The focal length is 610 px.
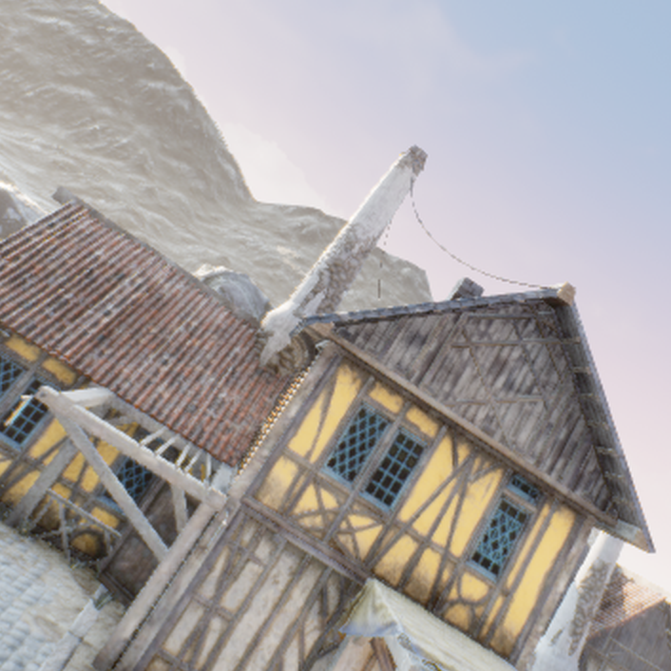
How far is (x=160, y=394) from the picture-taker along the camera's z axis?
1342 centimetres

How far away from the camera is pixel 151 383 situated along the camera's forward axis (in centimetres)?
1355

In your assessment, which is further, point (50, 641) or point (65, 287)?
point (65, 287)

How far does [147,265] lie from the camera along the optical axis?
15.2 m

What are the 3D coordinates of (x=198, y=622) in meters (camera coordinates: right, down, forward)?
(-2.02, 4.36, 10.42)

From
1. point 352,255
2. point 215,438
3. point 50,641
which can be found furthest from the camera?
point 352,255

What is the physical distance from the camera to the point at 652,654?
2209cm

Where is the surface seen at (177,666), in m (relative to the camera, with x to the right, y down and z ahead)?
(-2.29, 4.93, 10.34)

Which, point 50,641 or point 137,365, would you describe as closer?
point 50,641

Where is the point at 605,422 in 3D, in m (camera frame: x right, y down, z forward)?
(4.76, 1.50, 10.44)

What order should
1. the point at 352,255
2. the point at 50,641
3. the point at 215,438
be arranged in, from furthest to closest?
1. the point at 352,255
2. the point at 215,438
3. the point at 50,641

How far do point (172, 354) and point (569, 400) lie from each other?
8.59 m

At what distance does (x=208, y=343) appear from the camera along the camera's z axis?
14.9 metres

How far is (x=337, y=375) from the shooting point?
424 inches

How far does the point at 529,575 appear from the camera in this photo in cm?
1102

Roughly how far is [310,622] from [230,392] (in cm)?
538

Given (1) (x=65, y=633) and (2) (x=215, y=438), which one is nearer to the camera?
(1) (x=65, y=633)

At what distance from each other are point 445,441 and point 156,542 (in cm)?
493

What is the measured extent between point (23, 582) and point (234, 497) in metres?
3.78

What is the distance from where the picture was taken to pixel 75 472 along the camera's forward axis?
521 inches

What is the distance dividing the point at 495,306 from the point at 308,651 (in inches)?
252

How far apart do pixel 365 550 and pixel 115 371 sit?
6.30 metres

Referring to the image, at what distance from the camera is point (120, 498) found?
34.1 ft
